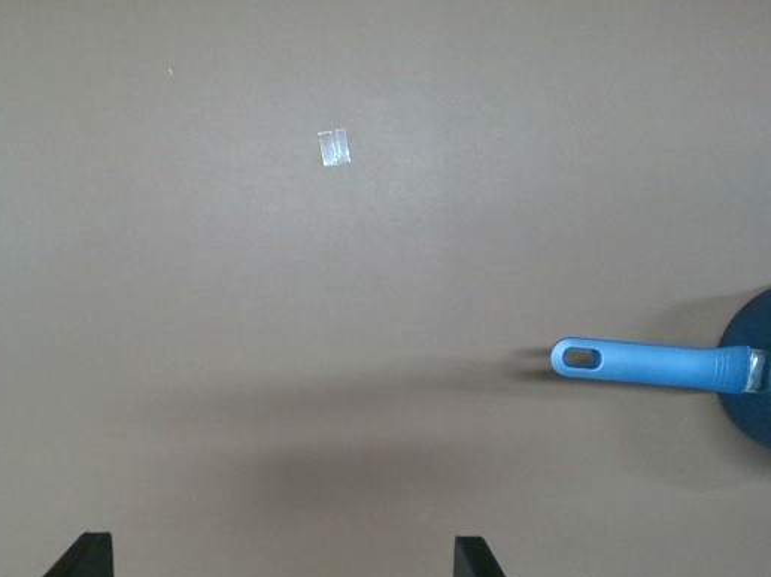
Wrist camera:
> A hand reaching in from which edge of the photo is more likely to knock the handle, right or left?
right
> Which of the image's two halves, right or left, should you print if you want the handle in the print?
right
